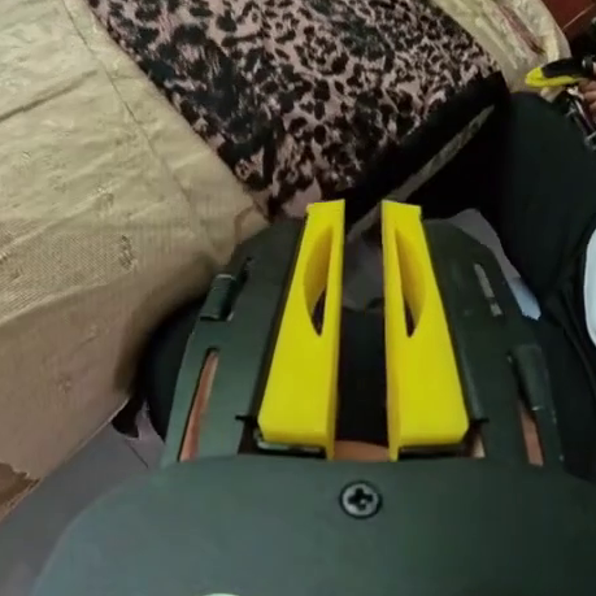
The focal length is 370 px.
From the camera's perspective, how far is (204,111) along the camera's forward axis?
1.022ft

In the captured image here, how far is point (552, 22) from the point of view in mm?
882

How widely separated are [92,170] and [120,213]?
0.044m

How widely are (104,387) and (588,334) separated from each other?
0.543 meters

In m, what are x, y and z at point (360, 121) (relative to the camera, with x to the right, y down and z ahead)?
(0.069, -0.203, 0.385)

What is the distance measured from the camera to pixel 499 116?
2.114 ft

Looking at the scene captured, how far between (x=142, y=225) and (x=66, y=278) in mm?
71

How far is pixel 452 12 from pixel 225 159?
78.0 cm

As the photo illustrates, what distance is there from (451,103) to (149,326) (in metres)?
0.530

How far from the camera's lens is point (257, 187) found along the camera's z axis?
1.063ft

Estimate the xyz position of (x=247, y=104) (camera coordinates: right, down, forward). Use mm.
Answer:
(-56, -188, 330)

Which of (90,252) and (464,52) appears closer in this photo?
(90,252)

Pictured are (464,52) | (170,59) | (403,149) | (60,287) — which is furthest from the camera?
(464,52)

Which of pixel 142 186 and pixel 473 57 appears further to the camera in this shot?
pixel 473 57

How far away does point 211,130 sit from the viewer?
31.0cm

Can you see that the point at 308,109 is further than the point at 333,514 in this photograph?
Yes

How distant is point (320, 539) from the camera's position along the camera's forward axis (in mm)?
51

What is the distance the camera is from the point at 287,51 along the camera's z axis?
1.244 feet

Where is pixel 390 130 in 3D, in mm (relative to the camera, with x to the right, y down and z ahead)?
(113, -208, 414)

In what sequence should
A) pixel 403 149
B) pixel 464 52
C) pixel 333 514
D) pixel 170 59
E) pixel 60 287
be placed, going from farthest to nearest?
pixel 464 52, pixel 403 149, pixel 170 59, pixel 60 287, pixel 333 514

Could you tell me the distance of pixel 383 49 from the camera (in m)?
0.459

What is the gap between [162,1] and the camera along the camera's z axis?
32.6 centimetres

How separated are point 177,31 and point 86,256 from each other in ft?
0.876
